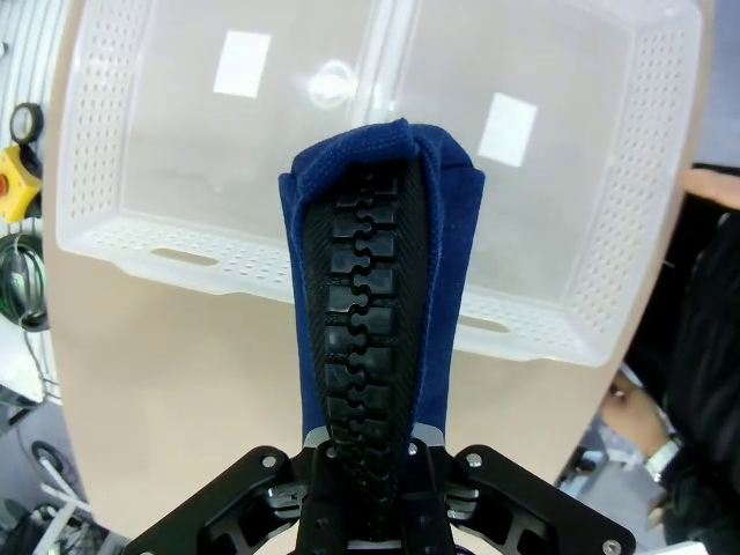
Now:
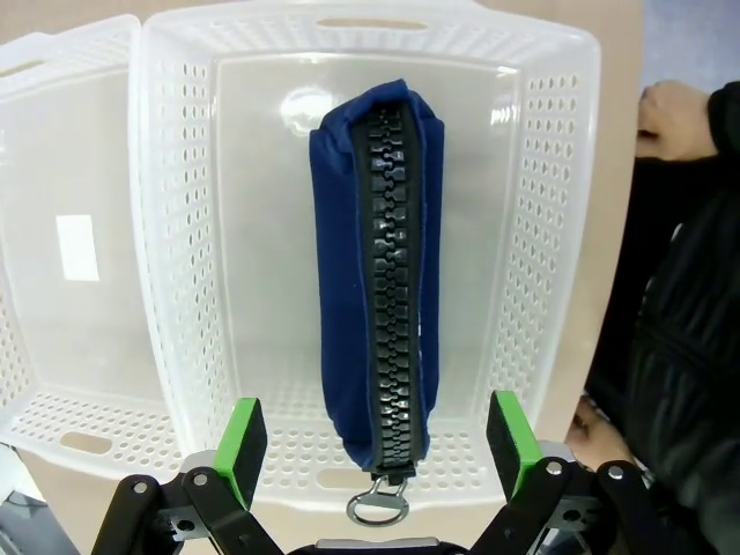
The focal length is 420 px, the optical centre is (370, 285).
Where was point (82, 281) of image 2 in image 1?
[233, 96]
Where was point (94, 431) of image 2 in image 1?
[192, 250]
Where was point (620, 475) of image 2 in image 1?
on the gripper
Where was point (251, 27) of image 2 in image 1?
out of view
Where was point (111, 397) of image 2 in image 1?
[212, 228]
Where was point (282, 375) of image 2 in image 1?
hidden
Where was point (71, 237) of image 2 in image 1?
[239, 52]
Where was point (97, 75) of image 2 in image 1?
out of view
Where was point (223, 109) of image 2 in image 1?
out of view
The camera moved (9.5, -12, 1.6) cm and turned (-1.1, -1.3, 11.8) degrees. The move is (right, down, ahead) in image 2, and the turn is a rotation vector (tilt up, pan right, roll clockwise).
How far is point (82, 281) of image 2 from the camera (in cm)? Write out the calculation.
Match in image 1: (233, 96)
Lens distortion: too large to triangulate
Depth by eye ≈ 26.6 cm
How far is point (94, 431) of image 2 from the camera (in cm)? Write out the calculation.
Match in image 1: (192, 250)
Lens distortion: too large to triangulate
Depth by eye ≈ 26.8 cm
